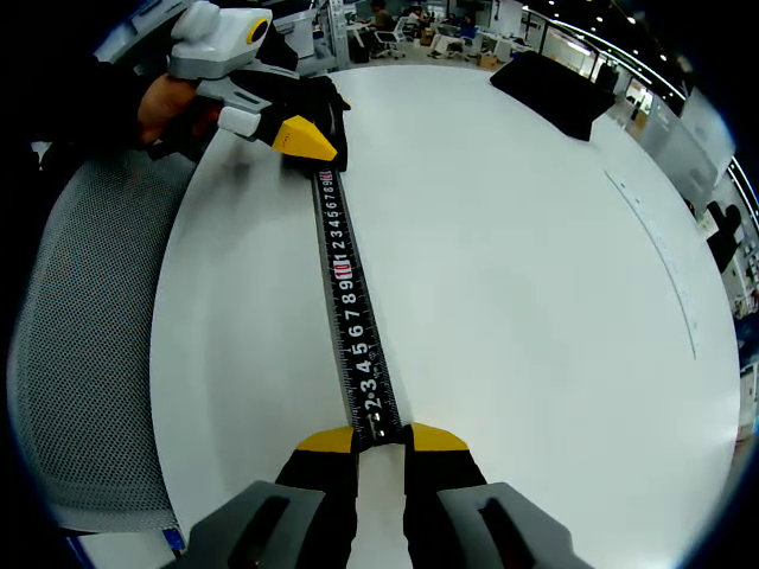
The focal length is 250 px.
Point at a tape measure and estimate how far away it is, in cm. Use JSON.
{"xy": [364, 378], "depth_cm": 11.8}
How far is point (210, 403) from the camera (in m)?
0.13
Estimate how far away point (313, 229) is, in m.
0.17
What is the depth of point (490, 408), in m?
0.12
